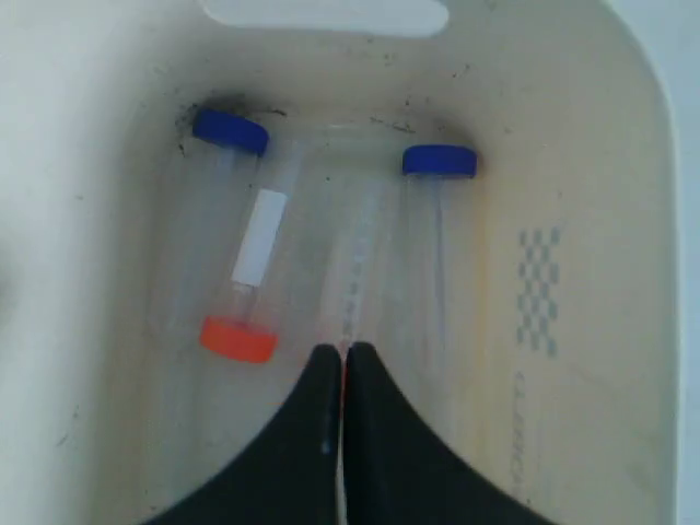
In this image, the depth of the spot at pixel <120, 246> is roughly 0.24 m.
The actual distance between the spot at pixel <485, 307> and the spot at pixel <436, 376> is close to 0.04 m.
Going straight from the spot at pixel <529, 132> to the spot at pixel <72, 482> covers 0.22 m.
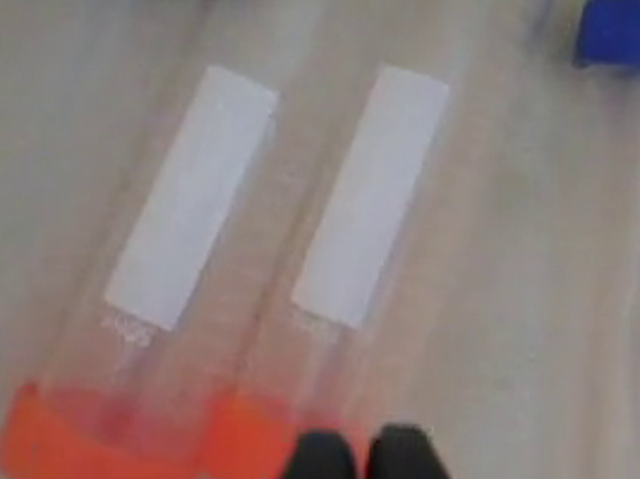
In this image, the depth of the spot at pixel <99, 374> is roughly 0.23 m.
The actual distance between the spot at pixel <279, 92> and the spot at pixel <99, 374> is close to 0.06 m.
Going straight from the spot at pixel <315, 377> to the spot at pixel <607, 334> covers 0.06 m.
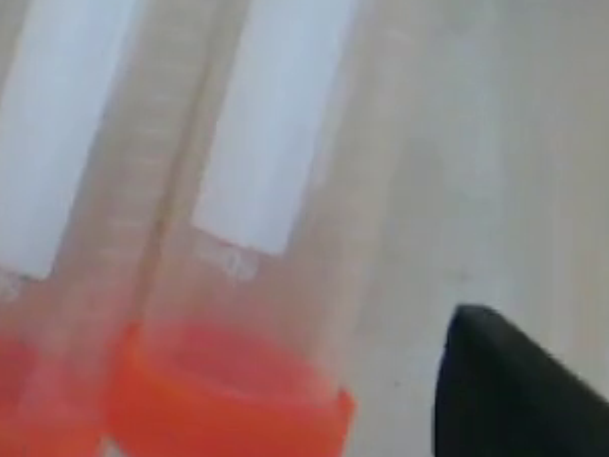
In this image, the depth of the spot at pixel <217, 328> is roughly 0.15 m.
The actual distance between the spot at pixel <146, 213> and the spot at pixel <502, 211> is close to 0.06 m.
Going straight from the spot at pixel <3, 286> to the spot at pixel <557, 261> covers 0.09 m.
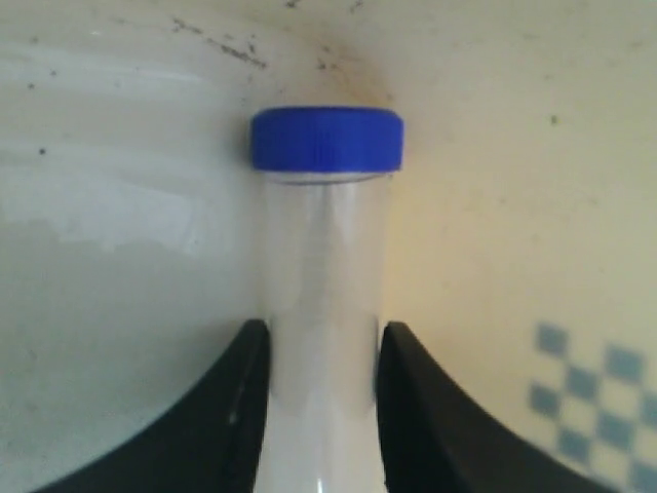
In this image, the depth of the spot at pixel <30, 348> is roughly 0.10 m.
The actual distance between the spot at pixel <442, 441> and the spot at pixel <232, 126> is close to 0.08 m.
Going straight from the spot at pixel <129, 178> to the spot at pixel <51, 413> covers 0.05 m.
